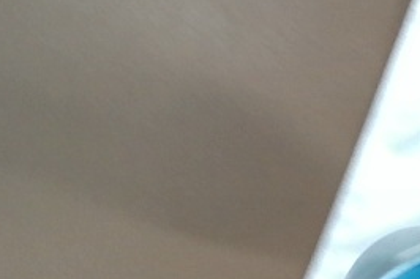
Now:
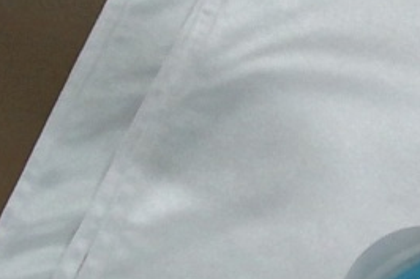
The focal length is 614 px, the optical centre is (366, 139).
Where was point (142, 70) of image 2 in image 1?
out of view
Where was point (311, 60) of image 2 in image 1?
out of view
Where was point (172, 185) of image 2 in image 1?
out of view
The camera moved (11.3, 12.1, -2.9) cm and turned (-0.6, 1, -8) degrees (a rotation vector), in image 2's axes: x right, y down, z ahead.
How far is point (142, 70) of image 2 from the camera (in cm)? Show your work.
In image 1: out of view, so can't triangulate
Depth ≈ 33.3 cm
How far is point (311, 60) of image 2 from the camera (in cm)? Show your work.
In image 1: out of view, so can't triangulate
Depth ≈ 33.1 cm
